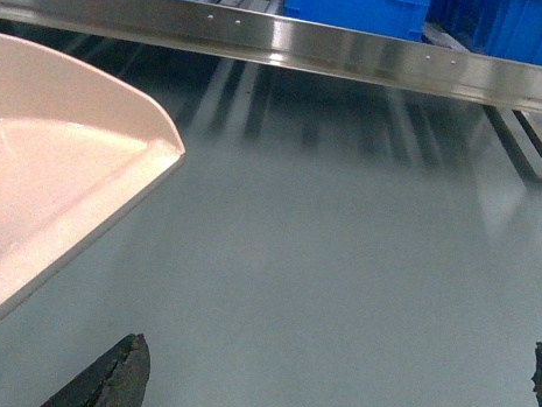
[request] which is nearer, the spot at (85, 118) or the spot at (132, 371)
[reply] spot at (132, 371)
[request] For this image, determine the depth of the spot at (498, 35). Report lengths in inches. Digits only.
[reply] 40.0
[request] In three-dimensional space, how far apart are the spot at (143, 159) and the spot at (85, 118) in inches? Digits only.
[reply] 2.0
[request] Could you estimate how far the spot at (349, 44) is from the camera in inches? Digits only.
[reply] 39.9
